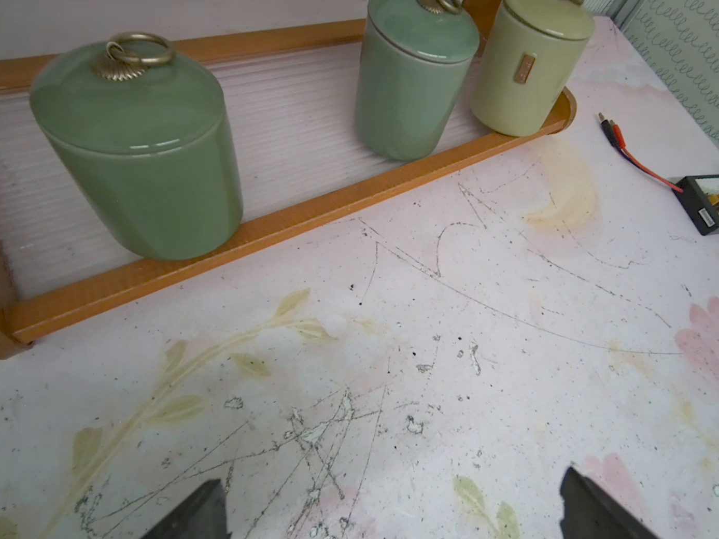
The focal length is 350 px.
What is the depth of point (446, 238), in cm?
29.9
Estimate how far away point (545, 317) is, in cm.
29.2
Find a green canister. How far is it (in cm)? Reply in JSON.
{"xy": [125, 102], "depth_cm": 14.6}
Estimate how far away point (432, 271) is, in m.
0.28
